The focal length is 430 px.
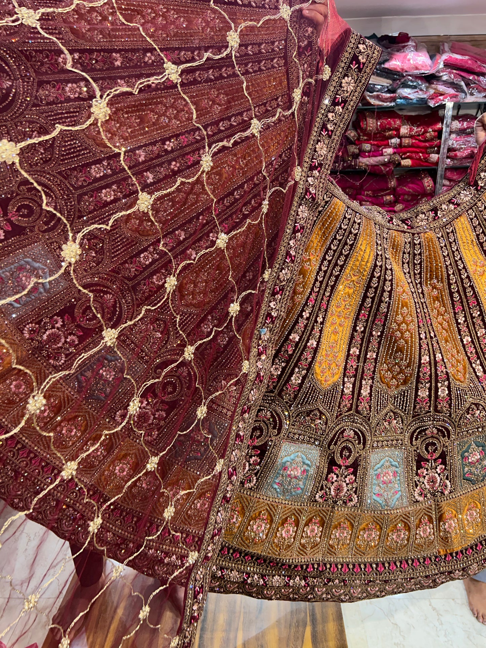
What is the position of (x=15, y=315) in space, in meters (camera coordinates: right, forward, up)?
(-0.24, 0.45, 0.01)

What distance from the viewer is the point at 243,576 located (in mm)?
867

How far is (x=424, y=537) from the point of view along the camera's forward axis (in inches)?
38.4

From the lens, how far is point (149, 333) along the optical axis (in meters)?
0.58

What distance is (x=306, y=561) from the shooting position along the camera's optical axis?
894 millimetres

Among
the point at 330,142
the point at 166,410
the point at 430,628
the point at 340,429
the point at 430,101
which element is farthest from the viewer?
the point at 430,101

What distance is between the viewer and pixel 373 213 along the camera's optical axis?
0.90 meters

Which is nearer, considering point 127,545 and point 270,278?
point 127,545

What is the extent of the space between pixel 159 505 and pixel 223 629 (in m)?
0.60

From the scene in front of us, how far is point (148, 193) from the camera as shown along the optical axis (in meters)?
0.54

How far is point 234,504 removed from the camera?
2.75 feet

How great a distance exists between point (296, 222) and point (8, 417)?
0.51 meters

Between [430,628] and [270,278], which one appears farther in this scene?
[430,628]

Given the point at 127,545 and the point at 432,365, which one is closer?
the point at 127,545

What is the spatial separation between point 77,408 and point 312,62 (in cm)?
63

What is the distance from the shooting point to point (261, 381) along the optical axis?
762mm

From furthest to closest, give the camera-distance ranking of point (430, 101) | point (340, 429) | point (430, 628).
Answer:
1. point (430, 101)
2. point (430, 628)
3. point (340, 429)

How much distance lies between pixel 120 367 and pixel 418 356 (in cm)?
66

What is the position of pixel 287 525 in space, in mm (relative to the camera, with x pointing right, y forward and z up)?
(90, 875, -406)

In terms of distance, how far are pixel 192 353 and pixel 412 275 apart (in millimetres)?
576

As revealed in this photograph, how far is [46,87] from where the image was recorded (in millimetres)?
439

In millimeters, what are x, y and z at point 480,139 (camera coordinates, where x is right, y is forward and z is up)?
(552, 1010, 430)

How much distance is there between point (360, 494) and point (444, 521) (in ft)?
0.77
